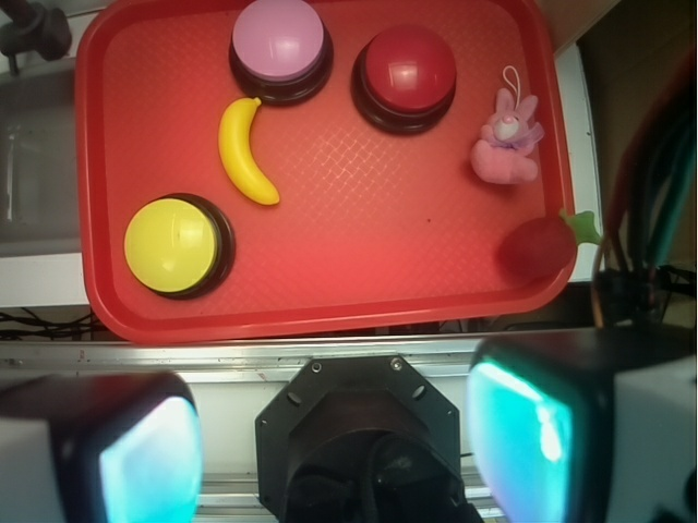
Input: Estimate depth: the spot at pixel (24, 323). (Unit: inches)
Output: approximately 11.7 in
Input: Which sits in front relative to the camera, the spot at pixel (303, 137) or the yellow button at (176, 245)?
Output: the yellow button at (176, 245)
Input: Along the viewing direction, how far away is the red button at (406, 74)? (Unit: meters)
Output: approximately 0.267 m
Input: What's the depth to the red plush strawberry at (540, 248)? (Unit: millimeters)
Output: approximately 274 mm
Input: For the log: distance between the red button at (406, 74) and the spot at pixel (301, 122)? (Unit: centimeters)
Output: approximately 9.2 cm
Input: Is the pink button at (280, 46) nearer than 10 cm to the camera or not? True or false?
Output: false
